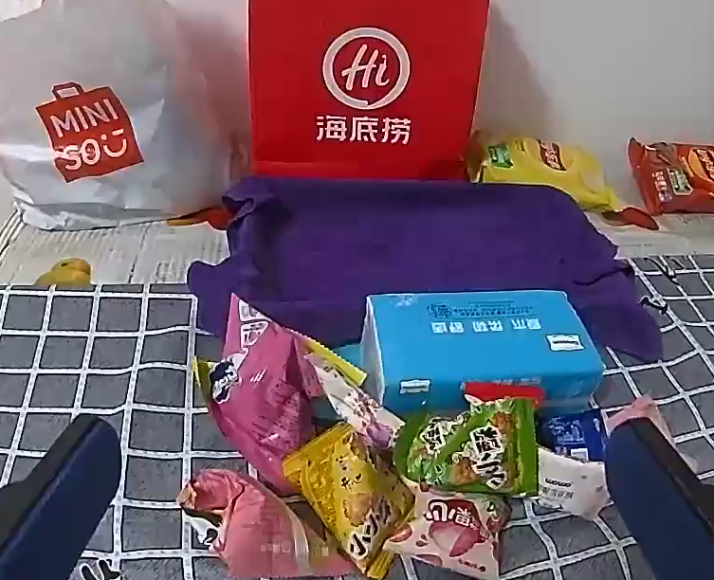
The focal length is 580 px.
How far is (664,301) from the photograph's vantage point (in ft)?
1.665

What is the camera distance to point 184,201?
1.898ft

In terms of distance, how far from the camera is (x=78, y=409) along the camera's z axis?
37.9 cm

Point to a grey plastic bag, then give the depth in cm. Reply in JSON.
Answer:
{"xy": [81, 91], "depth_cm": 46.5}

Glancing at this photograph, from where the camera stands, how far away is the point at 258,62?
0.525 m

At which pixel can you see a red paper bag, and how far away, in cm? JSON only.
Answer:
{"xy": [370, 63], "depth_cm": 53.3}

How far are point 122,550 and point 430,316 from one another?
250 millimetres

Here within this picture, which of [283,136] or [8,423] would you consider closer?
[8,423]

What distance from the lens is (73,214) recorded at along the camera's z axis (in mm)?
550

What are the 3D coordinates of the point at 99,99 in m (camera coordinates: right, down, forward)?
(-0.237, -0.171, 0.476)

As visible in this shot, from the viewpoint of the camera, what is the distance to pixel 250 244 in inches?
19.43

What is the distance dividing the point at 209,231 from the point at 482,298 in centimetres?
29.4

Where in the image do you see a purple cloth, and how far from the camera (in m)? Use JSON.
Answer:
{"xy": [422, 252], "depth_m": 0.557}

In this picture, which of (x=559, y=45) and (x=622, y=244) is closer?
(x=622, y=244)

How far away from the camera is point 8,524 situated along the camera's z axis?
0.071 metres

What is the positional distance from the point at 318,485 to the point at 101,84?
38.7 centimetres

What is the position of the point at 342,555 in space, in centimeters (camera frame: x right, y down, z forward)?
(-0.8, 14.9, 30.2)

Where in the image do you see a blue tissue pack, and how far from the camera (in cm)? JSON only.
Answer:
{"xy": [484, 352], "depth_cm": 37.4}

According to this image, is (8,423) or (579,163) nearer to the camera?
(8,423)

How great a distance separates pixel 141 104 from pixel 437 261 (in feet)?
1.027

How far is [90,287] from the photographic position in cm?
46.4
